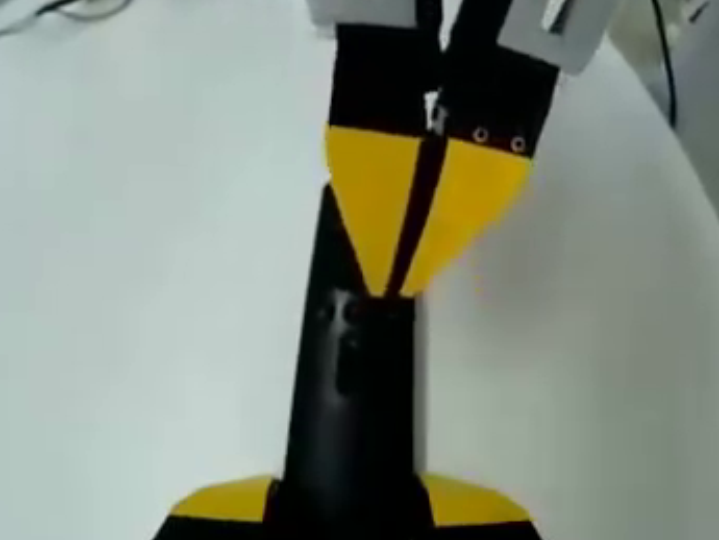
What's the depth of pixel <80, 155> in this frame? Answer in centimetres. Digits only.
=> 23.4
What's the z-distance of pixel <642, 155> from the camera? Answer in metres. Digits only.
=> 0.213
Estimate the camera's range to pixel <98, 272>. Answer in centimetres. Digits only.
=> 18.0
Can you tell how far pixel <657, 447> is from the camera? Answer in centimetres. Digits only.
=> 12.6
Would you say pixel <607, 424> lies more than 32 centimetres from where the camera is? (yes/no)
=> no
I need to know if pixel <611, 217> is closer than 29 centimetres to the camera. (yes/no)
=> yes
